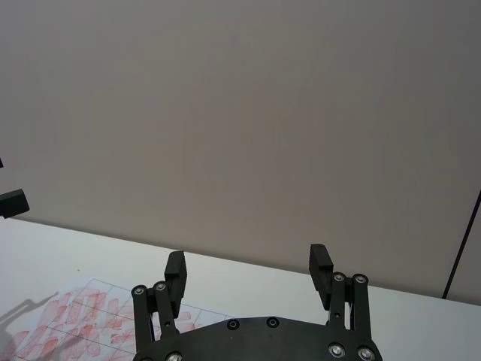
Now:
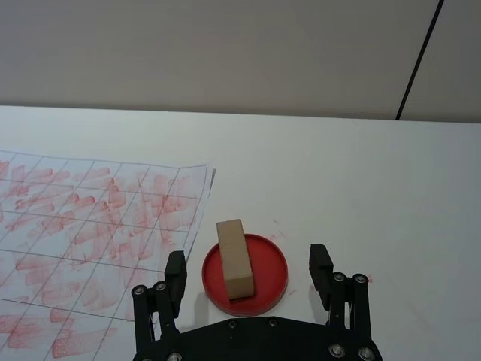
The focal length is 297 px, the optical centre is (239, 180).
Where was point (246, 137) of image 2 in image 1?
[309, 299]
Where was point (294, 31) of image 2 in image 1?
[356, 222]
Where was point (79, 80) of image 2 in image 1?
[171, 227]
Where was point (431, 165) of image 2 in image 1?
out of view
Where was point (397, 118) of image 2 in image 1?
[444, 297]
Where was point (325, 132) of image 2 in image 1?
[379, 305]
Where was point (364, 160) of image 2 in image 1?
[419, 340]
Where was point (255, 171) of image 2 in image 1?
hidden
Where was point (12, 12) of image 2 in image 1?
[141, 178]
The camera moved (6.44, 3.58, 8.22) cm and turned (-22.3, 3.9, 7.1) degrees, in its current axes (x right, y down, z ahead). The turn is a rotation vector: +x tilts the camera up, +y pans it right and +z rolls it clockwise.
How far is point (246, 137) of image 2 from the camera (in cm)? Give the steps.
Same point in image 1: (309, 299)
Lens distortion: small
Without the rotation = (309, 299) rotated by (22.3, -3.9, -7.1) degrees = (290, 170)
Disparity in x = 290 - 246 = 44 px
Pixels from centre = 290 - 239 = 51 px
Depth = (focal length * move right - pixels from centre * move ahead) / disparity = (297 * 6.44 - 51 * 8.22) / 44 = (1912.68 - 419.22) / 44 = 1493.46 / 44 = 33.9 cm
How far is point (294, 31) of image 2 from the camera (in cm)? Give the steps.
Same point in image 1: (356, 222)
Lens distortion: small
Without the rotation = (356, 222) rotated by (22.3, -3.9, -7.1) degrees = (333, 91)
Disparity in y = 91 - 31 = 60 px
Pixels from centre = 91 - 180 = -89 px
Depth = (focal length * move down - pixels from centre * move ahead) / disparity = (297 * 3.58 - (-89) * 8.22) / 60 = (1063.26 - (-731.58)) / 60 = 1794.84 / 60 = 29.9 cm
